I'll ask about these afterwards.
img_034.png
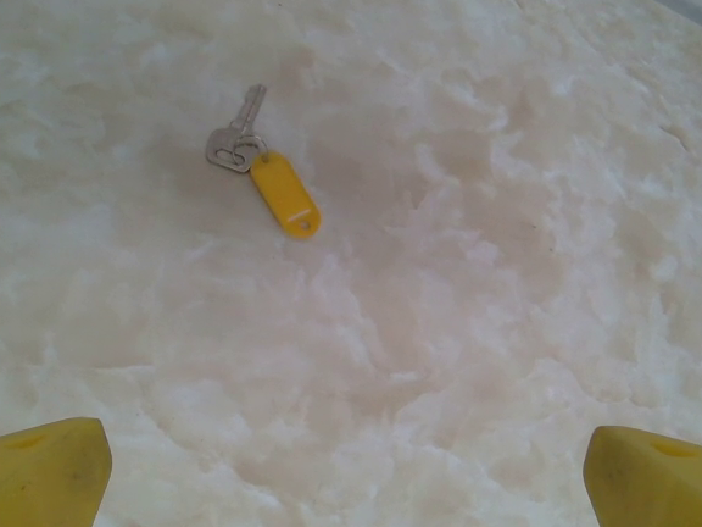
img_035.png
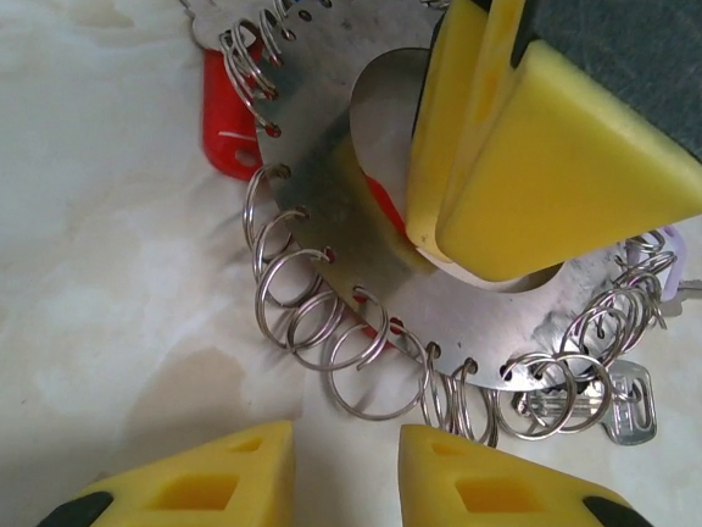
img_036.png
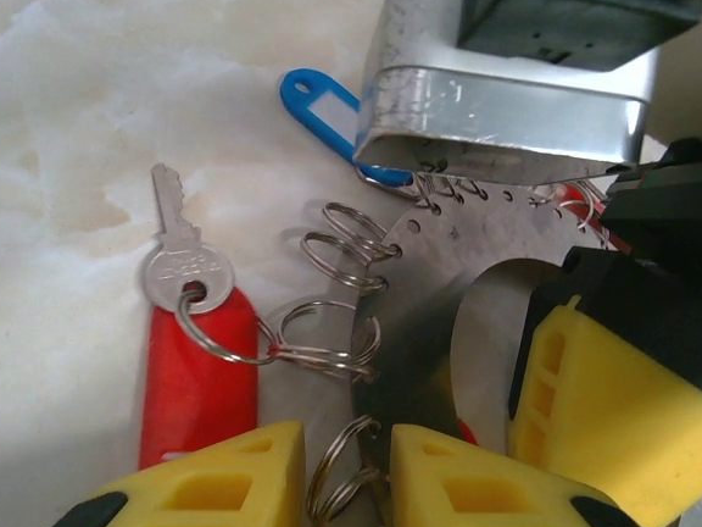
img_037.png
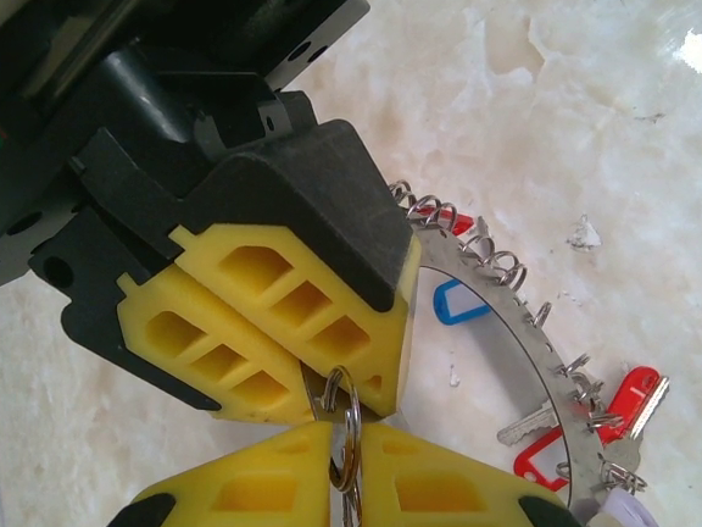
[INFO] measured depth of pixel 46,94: 74 mm.
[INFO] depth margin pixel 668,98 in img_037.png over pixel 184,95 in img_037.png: 144 mm.
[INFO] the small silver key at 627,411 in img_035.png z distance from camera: 146 mm.
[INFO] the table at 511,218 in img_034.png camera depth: 286 mm.
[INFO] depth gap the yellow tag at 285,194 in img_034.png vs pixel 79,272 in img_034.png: 32 mm.
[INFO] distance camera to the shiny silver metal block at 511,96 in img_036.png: 65 mm.
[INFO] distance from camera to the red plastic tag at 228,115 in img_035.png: 123 mm.
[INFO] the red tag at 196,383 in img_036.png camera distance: 95 mm.
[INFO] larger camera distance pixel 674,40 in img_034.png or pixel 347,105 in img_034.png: Pixel 674,40 in img_034.png.
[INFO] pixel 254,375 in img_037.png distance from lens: 105 mm.
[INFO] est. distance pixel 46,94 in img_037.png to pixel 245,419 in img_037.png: 74 mm.
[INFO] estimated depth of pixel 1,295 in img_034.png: 200 mm.
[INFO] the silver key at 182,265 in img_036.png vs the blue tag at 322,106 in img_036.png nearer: The silver key.
